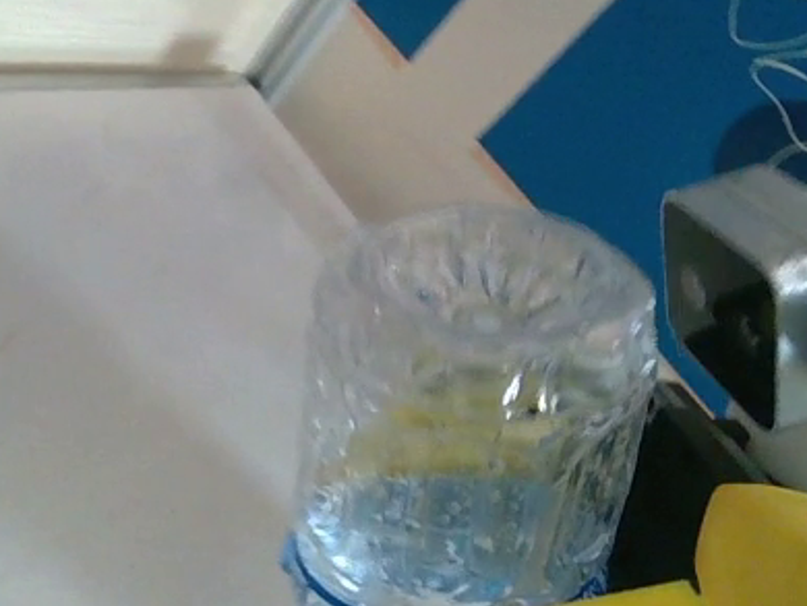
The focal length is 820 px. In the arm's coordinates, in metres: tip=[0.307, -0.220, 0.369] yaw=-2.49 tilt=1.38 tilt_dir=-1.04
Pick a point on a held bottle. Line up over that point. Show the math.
Held bottle: pixel (481, 416)
Where the gripper would land: below the picture
Gap right in the picture ≈ 0.046 m
Gap up in the picture ≈ 0.042 m
Picture right, in the arm's axes = (cos(yaw), sin(yaw)) = (cos(-2.49), sin(-2.49)) = (-0.795, -0.606)
Picture up, in the arm's axes = (-sin(yaw), cos(yaw)) = (0.606, -0.795)
Move = gap right × picture right + gap up × picture up = 0.046 × (-0.795, -0.606) + 0.042 × (0.606, -0.795) = (-0.011, -0.061) m
Target = tip + move = (0.307, -0.220) + (-0.011, -0.061) = (0.296, -0.281) m
Distance to move = √((-0.011)² + (-0.061)²) = 0.062 m
Lined up to begin with (within 0.02 m)? 0.062 ≥ 0.02, so no
